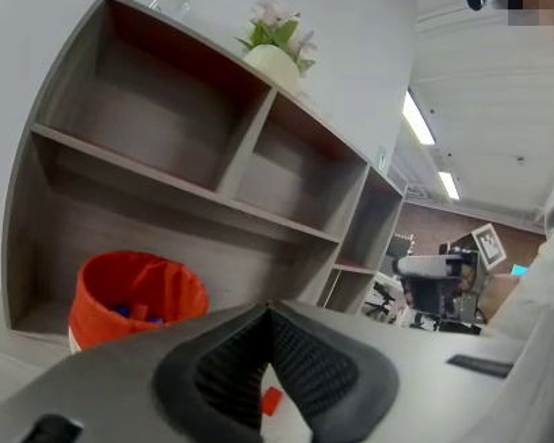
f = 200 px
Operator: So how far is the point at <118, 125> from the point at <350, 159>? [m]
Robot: approx. 0.527 m
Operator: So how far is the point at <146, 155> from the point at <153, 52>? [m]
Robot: approx. 0.198 m
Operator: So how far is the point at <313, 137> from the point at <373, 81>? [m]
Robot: approx. 0.438 m
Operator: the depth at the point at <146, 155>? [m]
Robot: approx. 0.332 m
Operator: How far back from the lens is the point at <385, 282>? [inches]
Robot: approx. 94.0 in
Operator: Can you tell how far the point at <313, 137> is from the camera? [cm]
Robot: approx. 46.0 cm
